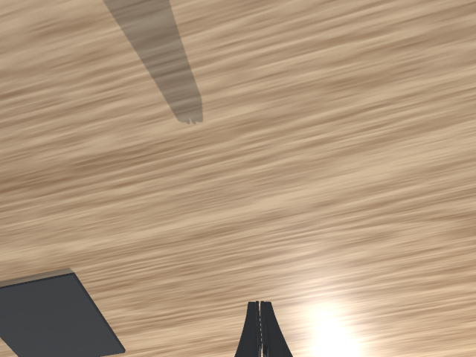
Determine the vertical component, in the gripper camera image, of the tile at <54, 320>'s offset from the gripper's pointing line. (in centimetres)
5.8 down
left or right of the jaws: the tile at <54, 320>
left
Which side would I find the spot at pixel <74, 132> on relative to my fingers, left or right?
left
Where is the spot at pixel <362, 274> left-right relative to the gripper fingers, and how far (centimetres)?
6.4 right
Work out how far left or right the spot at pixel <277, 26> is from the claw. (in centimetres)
0.6 right
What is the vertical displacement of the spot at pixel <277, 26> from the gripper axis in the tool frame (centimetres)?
11.0 up
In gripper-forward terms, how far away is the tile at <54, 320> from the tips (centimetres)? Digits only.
3.5
